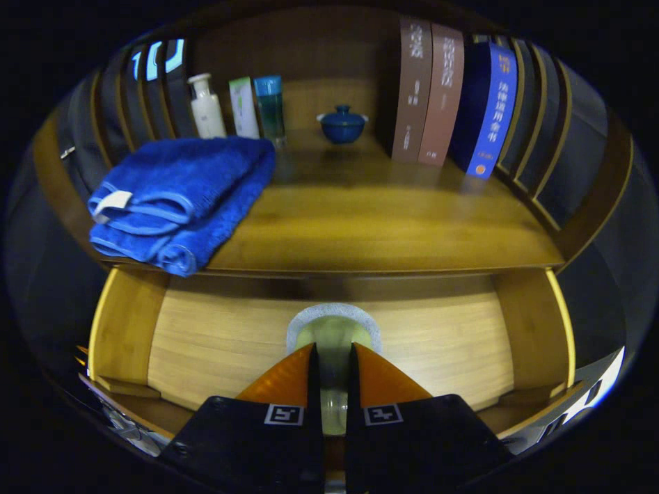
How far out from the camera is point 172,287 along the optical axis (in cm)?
27.6

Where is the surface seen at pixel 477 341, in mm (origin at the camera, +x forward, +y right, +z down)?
(212, 179, 130)

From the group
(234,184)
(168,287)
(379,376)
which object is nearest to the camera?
(379,376)

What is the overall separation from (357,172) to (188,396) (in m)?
0.376

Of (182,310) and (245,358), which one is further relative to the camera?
(182,310)

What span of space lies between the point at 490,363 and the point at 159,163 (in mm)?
463

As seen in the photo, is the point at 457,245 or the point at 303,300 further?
the point at 303,300

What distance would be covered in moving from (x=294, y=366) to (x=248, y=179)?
0.190 meters

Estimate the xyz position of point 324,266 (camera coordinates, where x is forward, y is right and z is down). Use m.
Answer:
(0.161, -0.003, 0.016)

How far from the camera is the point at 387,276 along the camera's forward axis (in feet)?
0.517

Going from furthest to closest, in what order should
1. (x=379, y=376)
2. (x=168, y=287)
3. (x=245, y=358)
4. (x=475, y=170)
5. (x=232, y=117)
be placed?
(x=232, y=117) > (x=168, y=287) > (x=475, y=170) > (x=245, y=358) > (x=379, y=376)

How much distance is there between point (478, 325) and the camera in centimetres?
22.6

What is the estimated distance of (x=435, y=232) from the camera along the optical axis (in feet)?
0.596

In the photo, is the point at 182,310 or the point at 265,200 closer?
the point at 265,200

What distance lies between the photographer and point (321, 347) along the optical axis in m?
0.134

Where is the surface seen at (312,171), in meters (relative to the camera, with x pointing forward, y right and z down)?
(0.257, -0.020, -0.103)

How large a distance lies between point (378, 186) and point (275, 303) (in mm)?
195

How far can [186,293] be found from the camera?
270mm

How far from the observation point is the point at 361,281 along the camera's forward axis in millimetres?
280

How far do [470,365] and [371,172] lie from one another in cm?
29.0

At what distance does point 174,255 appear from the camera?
5.37 inches

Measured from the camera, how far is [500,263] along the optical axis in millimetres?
154

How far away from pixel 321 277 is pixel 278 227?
6.5cm
